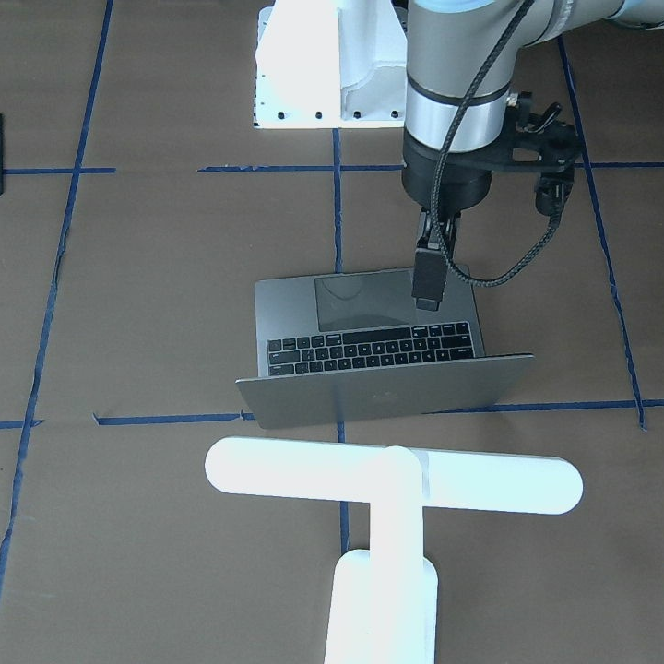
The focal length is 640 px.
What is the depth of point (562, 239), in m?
0.96
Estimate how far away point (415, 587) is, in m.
0.42
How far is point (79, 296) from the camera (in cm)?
88.5
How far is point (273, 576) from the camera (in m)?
0.75
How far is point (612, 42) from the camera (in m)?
1.13
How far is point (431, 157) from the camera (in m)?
0.48
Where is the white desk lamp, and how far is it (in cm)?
(383, 606), 42.2 cm
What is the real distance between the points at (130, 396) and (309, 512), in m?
0.28
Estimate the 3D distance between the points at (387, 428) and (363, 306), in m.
0.17
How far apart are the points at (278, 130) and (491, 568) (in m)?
0.72
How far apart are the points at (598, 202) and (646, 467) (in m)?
0.42
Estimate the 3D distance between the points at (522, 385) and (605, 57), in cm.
64.9
